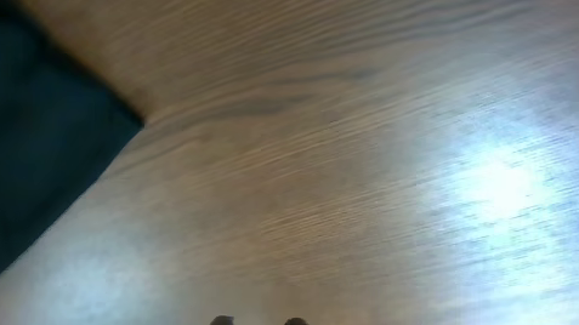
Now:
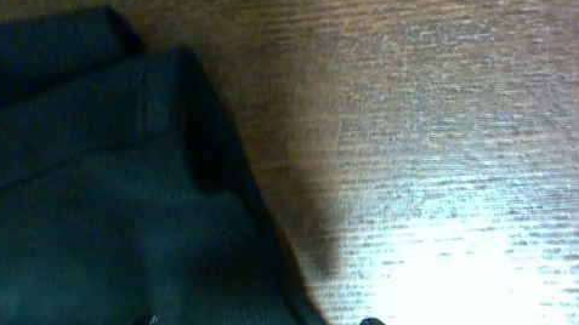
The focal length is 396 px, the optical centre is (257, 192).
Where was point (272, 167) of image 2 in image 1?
[33, 3]
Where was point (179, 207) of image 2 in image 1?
[4, 39]
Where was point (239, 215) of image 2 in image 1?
[31, 33]
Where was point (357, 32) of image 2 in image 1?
out of view
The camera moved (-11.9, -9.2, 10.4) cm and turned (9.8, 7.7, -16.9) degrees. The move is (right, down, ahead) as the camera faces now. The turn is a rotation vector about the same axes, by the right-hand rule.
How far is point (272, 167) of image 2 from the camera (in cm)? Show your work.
In image 1: (33, 3)
Lens distortion: small
Without the rotation = (33, 3) rotated by (-9.8, -7.7, 16.9) degrees = (36, 6)
Shift in x = 36 - 272 = -236 px
Pixels from centre = 36 - 257 = -221 px
Depth = (focal length · move right - pixels from centre · move ahead) / shift = (396 · (-11.9) - (-221) · 10.4) / (-236) = (-4712.4 - (-2298.4)) / (-236) = -2414 / (-236) = 10.2 cm
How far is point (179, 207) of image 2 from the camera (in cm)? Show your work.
In image 1: (4, 39)
Lens distortion: small
Without the rotation = (4, 39) rotated by (-9.8, -7.7, 16.9) degrees = (-7, 27)
Shift in x = -7 - 179 = -186 px
Pixels from centre = -7 - 257 = -264 px
Depth = (focal length · move right - pixels from centre · move ahead) / shift = (396 · (-11.9) - (-264) · 10.4) / (-186) = (-4712.4 - (-2745.6)) / (-186) = -1966.8 / (-186) = 10.6 cm
